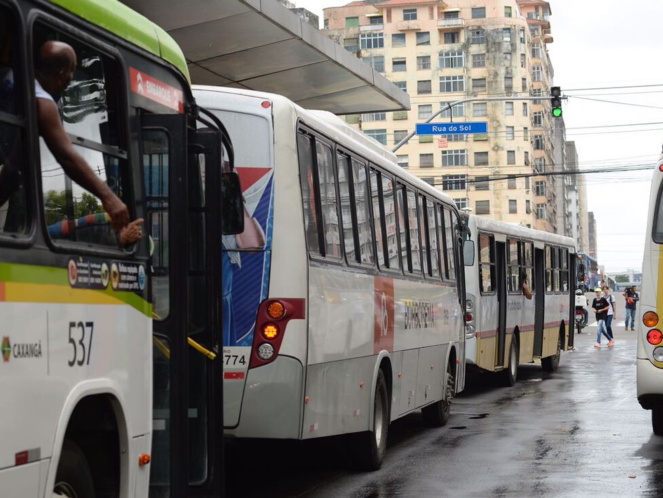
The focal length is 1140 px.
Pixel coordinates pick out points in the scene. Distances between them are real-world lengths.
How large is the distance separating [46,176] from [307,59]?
17256mm

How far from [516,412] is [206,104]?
9.09m

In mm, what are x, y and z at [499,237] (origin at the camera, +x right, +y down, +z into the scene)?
(3081, -211, 20973)

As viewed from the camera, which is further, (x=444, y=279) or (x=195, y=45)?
(x=195, y=45)

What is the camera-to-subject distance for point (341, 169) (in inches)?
390

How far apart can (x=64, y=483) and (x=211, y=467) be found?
1.77 m

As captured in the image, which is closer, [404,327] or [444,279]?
[404,327]

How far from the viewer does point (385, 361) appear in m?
11.1

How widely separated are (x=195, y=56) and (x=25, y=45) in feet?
52.7

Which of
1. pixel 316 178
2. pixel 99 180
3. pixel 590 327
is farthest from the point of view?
pixel 590 327

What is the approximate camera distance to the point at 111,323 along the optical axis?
211 inches

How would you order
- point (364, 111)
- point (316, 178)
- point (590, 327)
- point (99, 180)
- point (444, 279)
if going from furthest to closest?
point (590, 327) > point (364, 111) > point (444, 279) > point (316, 178) > point (99, 180)

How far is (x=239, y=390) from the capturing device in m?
8.19

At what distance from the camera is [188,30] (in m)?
18.8

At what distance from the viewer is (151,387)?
19.3 feet

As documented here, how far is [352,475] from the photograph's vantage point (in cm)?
1039

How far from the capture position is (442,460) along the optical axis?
446 inches

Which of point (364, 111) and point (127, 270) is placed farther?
point (364, 111)

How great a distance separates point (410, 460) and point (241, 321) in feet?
12.7

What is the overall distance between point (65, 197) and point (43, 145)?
0.99 feet

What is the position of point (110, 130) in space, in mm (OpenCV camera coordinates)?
(-1080, -576, 5579)

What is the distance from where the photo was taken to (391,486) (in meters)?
9.68

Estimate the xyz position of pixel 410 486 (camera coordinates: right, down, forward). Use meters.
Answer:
(0.67, 2.01, 9.69)
